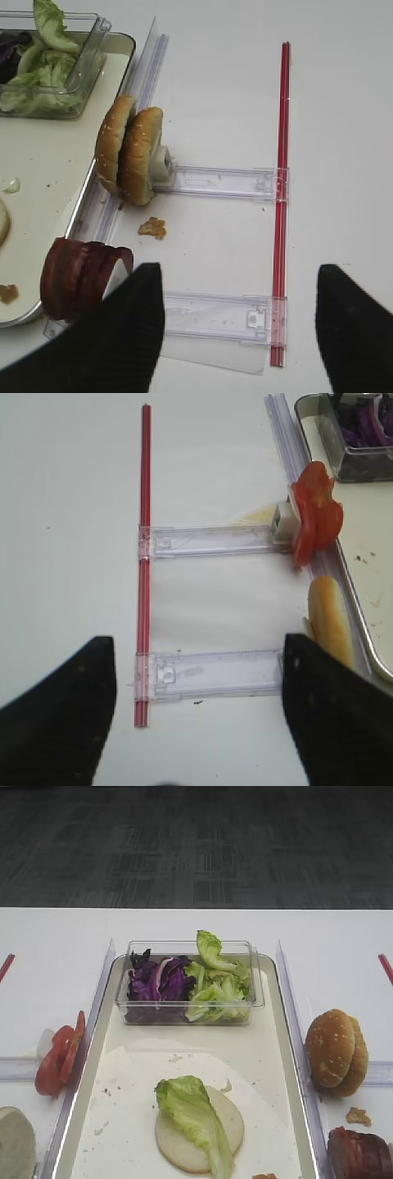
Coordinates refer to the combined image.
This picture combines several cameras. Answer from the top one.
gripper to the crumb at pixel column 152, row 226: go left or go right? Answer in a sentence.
Measured against the claw, the crumb at pixel column 152, row 226 lies left.
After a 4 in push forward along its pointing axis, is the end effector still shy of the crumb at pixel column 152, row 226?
yes
